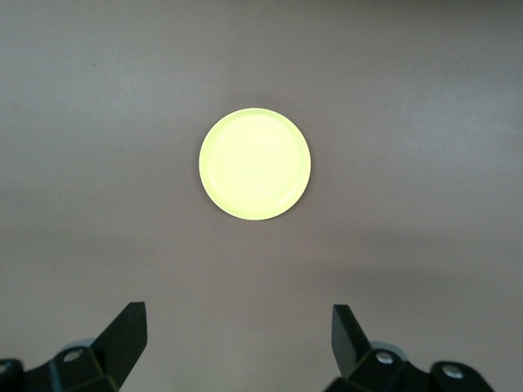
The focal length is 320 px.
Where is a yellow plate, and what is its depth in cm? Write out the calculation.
Location: (255, 155)
Opposite edges: (199, 163), (310, 163)
Apparent size = 310 - 199 = 111 px
Physical size ≈ 18.5 cm
Distance from the camera = focal length × physical size / apparent size = 320 × 18.5 / 111 = 53.3 cm
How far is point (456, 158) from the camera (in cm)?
53.9
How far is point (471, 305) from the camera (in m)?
0.576
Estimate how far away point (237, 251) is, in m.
0.566
